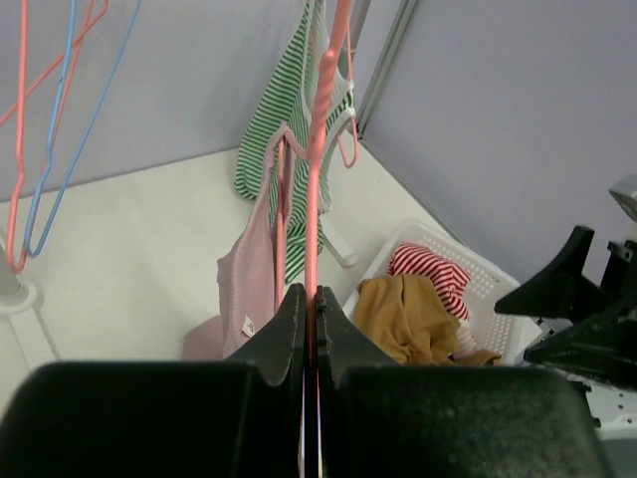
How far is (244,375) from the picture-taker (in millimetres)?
34

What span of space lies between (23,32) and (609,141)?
908 mm

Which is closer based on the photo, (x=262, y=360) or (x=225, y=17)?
(x=262, y=360)

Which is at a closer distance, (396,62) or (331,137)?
(331,137)

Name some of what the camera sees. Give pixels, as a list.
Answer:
- hanger (317, 149)

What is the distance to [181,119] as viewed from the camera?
750mm

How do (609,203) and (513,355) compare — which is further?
(609,203)

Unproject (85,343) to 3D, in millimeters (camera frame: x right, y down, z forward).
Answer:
(-339, 145, 554)

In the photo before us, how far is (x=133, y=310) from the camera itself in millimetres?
602

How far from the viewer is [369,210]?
0.887 meters

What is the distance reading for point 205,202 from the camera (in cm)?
77.3

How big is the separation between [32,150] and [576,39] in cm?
92.9

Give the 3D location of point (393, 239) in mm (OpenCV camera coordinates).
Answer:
(133, -6, 700)

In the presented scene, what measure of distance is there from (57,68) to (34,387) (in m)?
0.684

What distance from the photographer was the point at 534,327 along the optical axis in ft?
2.642

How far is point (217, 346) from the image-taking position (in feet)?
1.970

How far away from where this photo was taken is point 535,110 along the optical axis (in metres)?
0.745

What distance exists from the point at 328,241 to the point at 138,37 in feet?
1.537
